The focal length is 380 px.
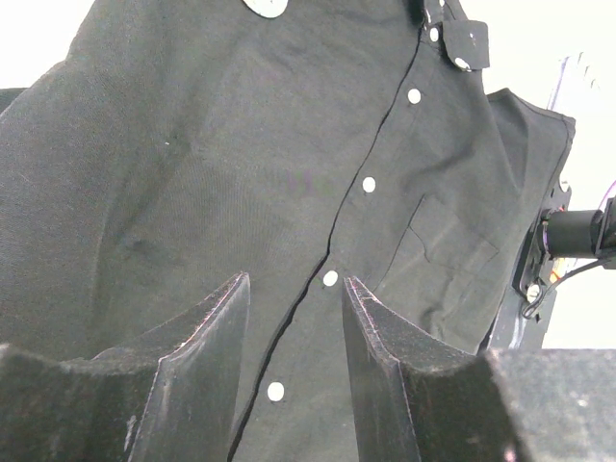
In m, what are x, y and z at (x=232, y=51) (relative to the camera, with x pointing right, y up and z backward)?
(-0.050, 0.118, -0.240)

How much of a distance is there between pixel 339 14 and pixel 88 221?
0.239 meters

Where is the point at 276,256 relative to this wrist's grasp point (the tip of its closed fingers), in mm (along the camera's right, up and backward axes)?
(-17, 4, -110)

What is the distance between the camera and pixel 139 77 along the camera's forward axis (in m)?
0.207

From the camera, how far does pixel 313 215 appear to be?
0.908 ft

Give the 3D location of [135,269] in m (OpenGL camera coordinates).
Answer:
(-0.095, -0.019, -0.204)

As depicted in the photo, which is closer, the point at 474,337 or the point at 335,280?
the point at 335,280

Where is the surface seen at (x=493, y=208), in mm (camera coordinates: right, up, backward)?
(192, 29, -395)

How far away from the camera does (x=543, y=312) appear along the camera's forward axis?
1.655 feet

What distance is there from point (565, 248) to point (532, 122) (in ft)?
0.546

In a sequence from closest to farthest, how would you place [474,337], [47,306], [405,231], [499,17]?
[47,306] → [405,231] → [474,337] → [499,17]

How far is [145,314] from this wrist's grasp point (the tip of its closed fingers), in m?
0.103

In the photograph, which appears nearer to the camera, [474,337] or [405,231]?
[405,231]

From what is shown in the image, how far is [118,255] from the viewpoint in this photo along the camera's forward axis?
0.648 ft

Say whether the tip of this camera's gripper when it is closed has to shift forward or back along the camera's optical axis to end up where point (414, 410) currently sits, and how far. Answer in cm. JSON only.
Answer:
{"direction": "back", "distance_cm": 9.7}

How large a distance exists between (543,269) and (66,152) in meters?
0.529

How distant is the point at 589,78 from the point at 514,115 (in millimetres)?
321

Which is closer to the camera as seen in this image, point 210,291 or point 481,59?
point 210,291

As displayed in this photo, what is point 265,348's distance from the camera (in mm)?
254

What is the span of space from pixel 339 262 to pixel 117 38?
201mm

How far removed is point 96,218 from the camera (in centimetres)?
18.6

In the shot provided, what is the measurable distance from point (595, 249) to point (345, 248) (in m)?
0.340

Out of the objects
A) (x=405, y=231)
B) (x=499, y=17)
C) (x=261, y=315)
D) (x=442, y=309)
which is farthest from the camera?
(x=499, y=17)

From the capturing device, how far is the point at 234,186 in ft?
0.792

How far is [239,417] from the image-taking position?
0.794ft

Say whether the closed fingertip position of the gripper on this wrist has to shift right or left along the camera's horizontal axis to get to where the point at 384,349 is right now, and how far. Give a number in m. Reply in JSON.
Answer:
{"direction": "right", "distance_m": 0.021}

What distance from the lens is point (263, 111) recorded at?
25.3cm
